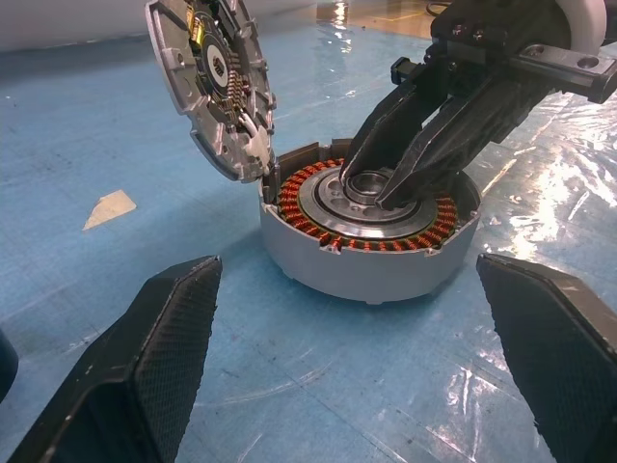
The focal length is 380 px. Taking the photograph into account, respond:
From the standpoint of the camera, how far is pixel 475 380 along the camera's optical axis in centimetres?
12.8

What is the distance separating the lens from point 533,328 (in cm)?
7.8

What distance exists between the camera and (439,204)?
166mm

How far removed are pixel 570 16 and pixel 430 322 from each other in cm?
13.2

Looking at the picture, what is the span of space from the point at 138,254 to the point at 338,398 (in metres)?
0.12

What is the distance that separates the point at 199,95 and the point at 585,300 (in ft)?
0.37

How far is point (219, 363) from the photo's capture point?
13.4 cm

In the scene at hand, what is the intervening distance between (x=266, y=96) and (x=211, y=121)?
6.1cm

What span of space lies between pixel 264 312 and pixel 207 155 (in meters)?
0.07

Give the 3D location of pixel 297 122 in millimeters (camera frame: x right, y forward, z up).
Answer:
(-9, 322, 95)

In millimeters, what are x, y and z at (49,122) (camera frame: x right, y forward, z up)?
(-213, 308, 92)

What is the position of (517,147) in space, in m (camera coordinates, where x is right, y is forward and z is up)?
(0.158, 0.283, 0.066)

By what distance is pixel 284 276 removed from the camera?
0.17 m

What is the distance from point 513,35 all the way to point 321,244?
0.11 meters

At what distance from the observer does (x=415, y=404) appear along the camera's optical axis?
0.397ft

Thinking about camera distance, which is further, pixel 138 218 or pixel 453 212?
pixel 138 218

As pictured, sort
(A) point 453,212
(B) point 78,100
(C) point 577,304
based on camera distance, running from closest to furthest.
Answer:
(C) point 577,304, (A) point 453,212, (B) point 78,100

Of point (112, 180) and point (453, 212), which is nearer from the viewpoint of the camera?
point (453, 212)

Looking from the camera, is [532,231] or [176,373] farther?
[532,231]

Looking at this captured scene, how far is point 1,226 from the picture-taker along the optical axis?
7.62 inches

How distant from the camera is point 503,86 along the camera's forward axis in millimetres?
150

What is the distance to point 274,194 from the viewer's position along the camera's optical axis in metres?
0.17

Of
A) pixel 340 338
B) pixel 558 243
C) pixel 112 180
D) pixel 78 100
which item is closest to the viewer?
pixel 340 338
